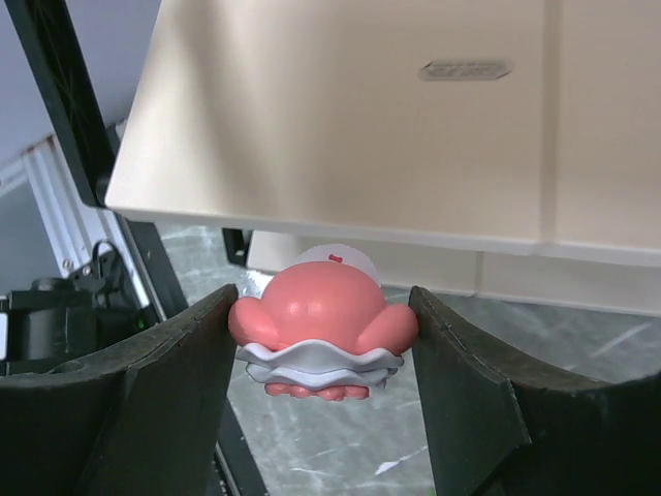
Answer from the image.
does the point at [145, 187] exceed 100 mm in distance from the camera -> yep
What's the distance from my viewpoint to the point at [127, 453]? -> It's 71 mm away.
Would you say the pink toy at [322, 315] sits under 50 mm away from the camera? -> nope
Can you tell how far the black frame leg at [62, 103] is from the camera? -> It's about 205 mm away.
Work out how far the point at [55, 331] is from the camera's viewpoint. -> I'd estimate 326 mm.
